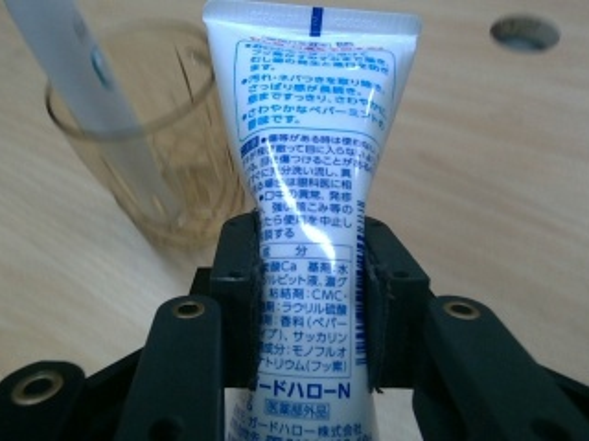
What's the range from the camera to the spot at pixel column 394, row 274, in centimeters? roughly 7.7 cm
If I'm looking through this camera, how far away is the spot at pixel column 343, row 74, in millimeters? roughly 94 mm
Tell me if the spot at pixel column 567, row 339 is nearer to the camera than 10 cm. nope
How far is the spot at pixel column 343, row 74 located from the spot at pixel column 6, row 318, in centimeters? roughly 23.2 cm
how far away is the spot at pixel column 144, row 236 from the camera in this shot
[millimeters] roughly 242 mm
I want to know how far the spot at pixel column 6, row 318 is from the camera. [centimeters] roughly 21.7 cm
